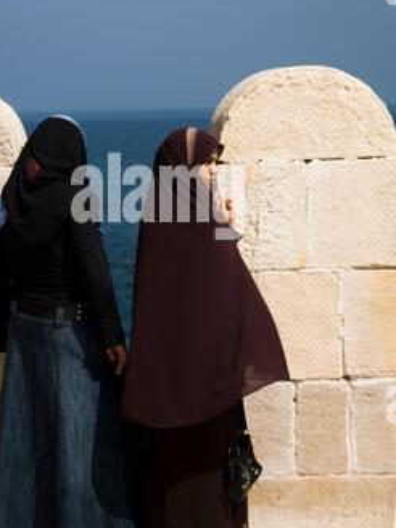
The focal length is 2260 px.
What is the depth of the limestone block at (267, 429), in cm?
907.8
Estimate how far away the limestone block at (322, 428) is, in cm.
908.6
